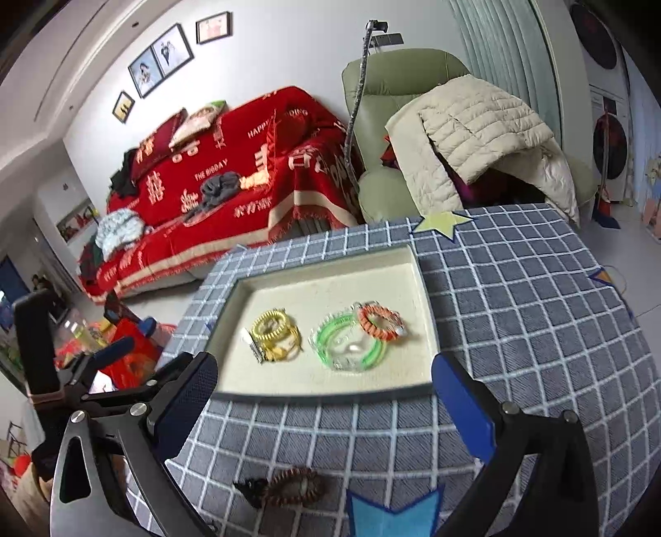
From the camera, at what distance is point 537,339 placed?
0.665 feet

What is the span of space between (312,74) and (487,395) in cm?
184.7

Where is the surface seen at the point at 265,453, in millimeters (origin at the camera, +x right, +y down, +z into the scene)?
(-61, 180, 219)

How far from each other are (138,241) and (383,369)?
2.12 m

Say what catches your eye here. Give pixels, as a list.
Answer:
- cream tray (318, 392)
- orange coil bracelet (378, 321)
- brown bead bracelet (293, 489)
- yellow coil bracelet (271, 324)
- green bangle (350, 345)

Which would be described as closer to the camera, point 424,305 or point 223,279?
point 424,305

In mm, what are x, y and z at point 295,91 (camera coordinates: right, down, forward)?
(-175, -1200, 1260)

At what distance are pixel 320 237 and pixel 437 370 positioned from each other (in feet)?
1.36

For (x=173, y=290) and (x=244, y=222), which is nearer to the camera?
(x=244, y=222)

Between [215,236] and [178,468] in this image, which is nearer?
[178,468]

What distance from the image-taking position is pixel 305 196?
92.6cm

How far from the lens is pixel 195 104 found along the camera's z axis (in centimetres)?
146.3

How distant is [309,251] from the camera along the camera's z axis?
0.47 metres

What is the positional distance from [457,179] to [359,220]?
0.48 metres

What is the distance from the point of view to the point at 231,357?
333 mm

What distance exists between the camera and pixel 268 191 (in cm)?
113.7

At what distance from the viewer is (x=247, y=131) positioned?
54.15 inches

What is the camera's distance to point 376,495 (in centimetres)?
15.9
